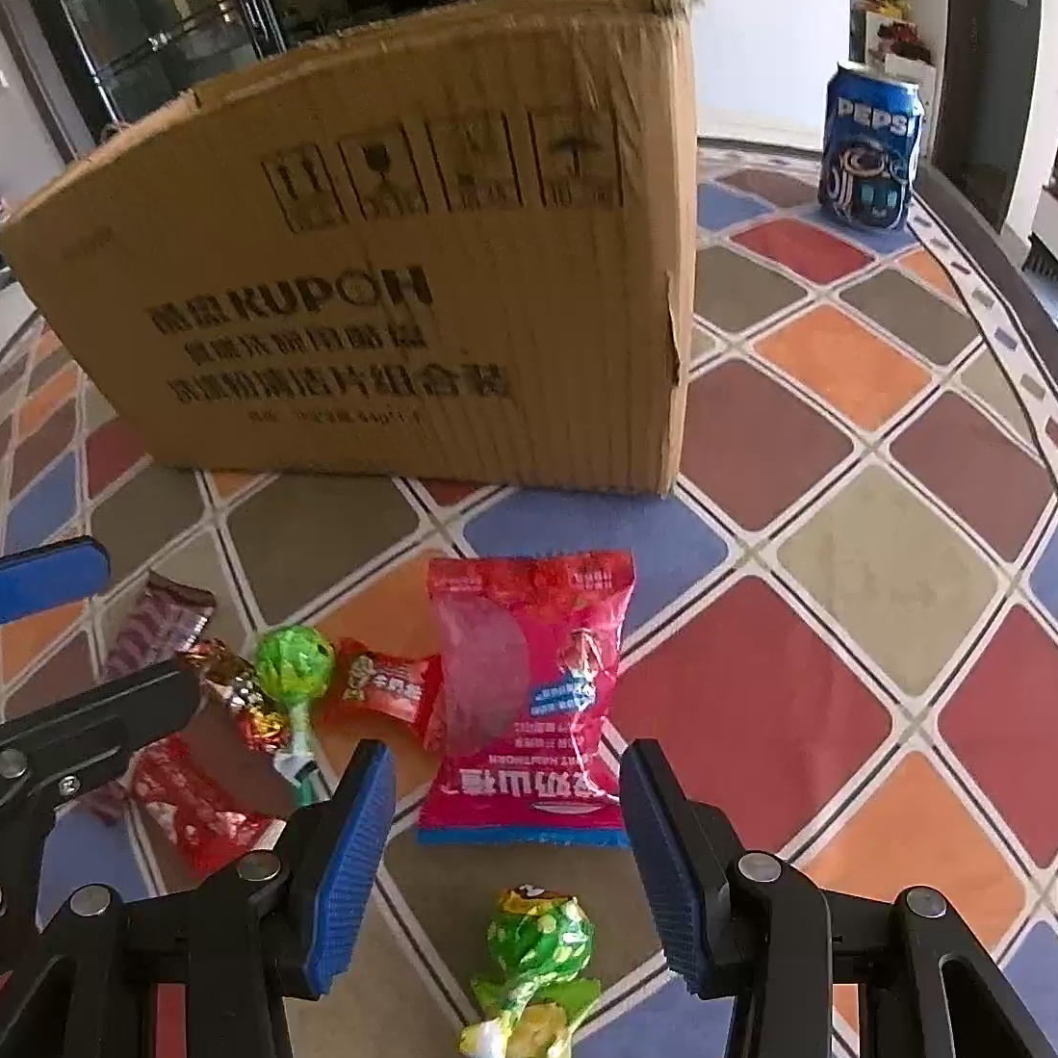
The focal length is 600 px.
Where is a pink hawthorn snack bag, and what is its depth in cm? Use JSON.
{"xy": [528, 632], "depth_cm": 14.8}
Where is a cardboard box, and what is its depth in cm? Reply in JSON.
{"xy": [410, 245], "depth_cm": 12.4}
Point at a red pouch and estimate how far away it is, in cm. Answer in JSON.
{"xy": [180, 797], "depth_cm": 15.1}
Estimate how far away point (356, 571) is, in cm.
20.4
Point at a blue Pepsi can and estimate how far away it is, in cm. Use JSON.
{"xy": [870, 158], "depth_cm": 22.7}
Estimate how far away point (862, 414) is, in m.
0.202
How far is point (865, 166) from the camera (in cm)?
23.3
